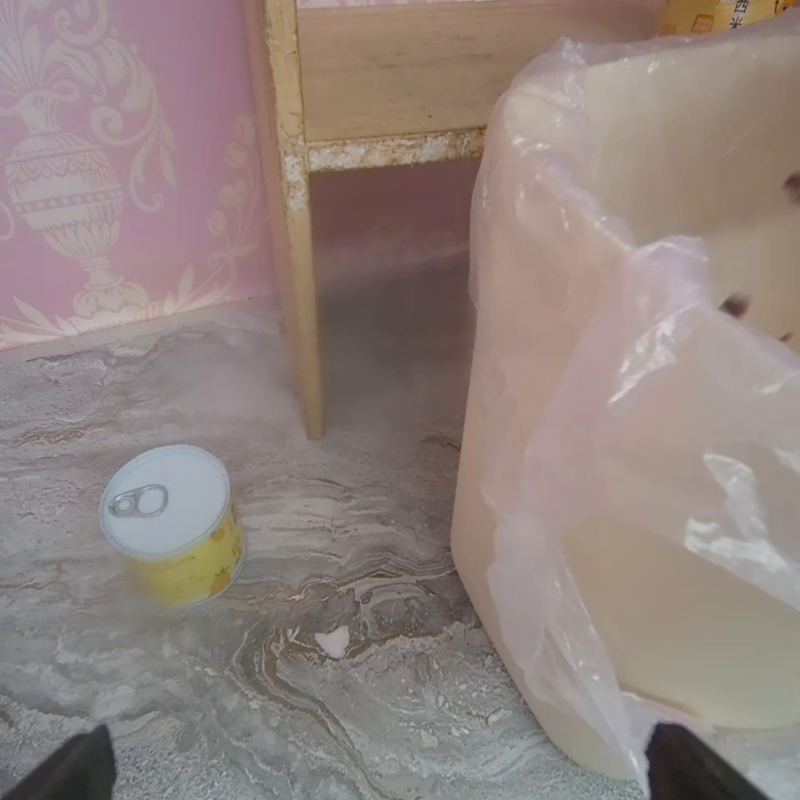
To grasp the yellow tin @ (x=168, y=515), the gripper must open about 2.8 inches.
